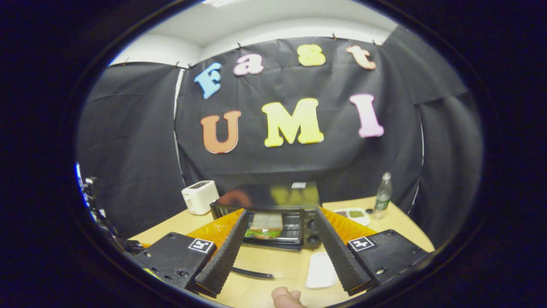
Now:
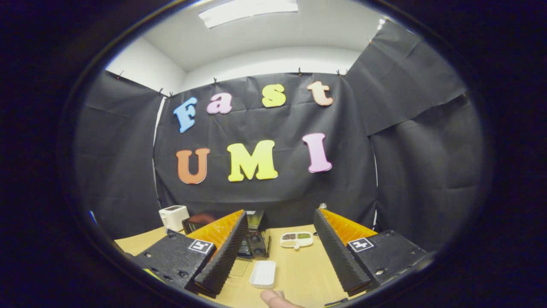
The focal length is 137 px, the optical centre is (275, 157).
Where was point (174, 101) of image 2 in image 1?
[193, 71]
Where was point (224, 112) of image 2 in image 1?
[256, 72]
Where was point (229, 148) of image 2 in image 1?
[264, 108]
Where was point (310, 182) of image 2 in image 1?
[359, 147]
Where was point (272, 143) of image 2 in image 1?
[315, 101]
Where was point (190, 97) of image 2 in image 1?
[213, 63]
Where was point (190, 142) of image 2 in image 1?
[216, 107]
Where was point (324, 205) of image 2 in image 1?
[386, 176]
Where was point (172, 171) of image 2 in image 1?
[197, 142]
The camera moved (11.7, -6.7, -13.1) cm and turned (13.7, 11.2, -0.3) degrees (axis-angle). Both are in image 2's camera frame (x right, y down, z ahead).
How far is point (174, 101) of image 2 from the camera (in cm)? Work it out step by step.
Same point in image 1: (193, 71)
Lens distortion: too large to triangulate
Depth ≈ 103.9 cm
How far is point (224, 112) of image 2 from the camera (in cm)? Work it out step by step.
Same point in image 1: (256, 72)
Lens distortion: too large to triangulate
Depth ≈ 102.3 cm
